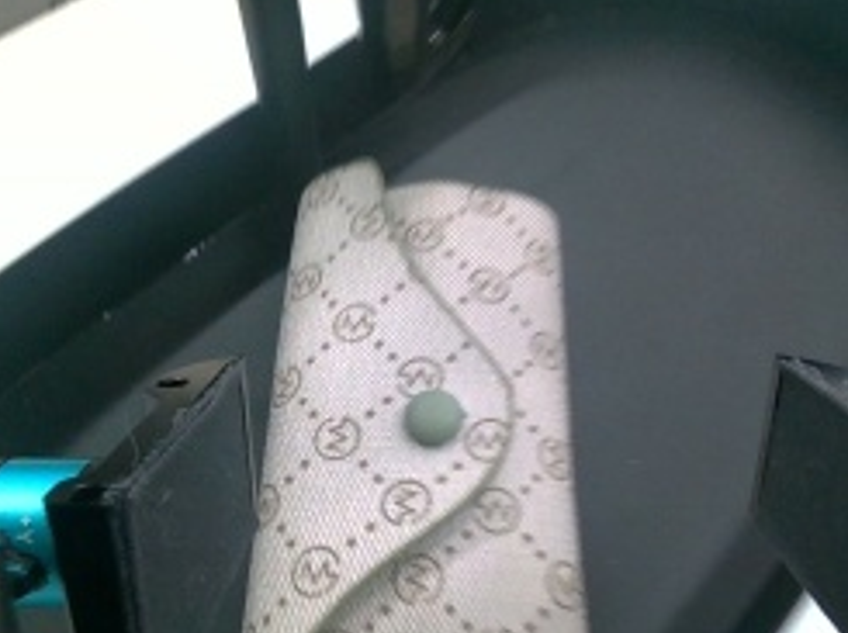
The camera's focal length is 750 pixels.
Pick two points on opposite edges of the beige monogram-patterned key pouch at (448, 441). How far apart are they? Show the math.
Physical span ≈ 5.6 cm
Edges: (272, 420), (567, 456)
Span in the image = sqrt((567 - 272)^2 + (456 - 420)^2) = 297 px
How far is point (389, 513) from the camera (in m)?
0.127
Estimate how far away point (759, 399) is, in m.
0.175
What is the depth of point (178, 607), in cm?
8.1
